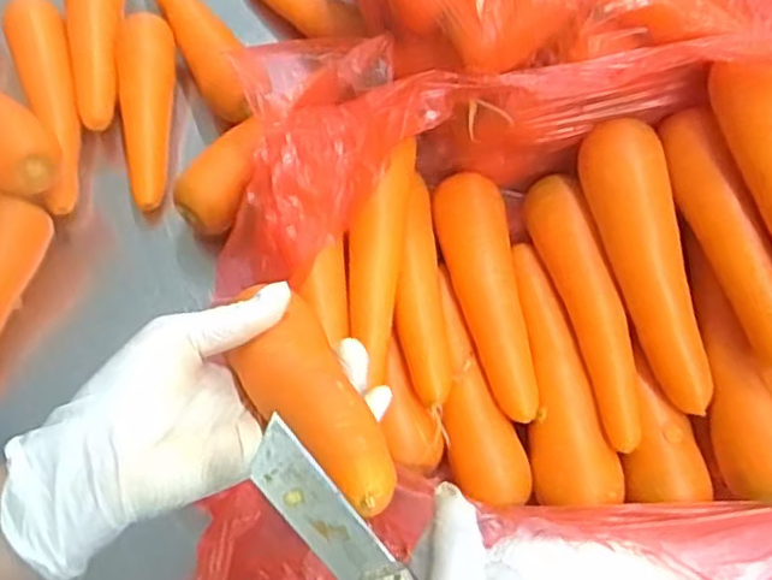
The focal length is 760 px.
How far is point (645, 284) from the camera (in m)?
0.434
